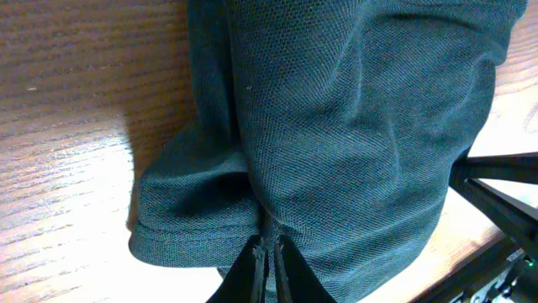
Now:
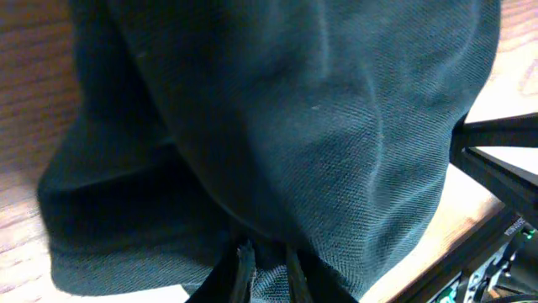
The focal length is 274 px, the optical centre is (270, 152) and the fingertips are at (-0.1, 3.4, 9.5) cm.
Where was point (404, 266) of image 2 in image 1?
[411, 280]
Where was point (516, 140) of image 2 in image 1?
[515, 176]
